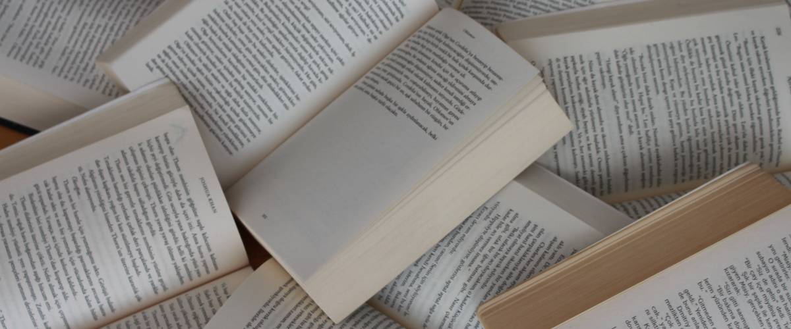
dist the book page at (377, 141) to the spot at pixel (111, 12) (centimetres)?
Measured in 3D, the distance from the book page at (377, 141) to the spot at pixel (111, 12) is 21.5 cm.
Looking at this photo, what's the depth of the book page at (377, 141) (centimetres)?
The book page at (377, 141) appears at a camera distance of 67.4 cm.
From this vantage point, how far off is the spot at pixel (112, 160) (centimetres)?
The spot at pixel (112, 160) is at a depth of 66.0 cm.
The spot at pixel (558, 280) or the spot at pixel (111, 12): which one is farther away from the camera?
Of the spot at pixel (558, 280) and the spot at pixel (111, 12), the camera is farther from the spot at pixel (111, 12).
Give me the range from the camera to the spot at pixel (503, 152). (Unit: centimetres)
The spot at pixel (503, 152) appears at a camera distance of 68.4 cm.
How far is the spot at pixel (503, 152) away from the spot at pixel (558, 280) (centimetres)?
The direct distance between the spot at pixel (503, 152) and the spot at pixel (558, 280) works out to 8.8 cm.
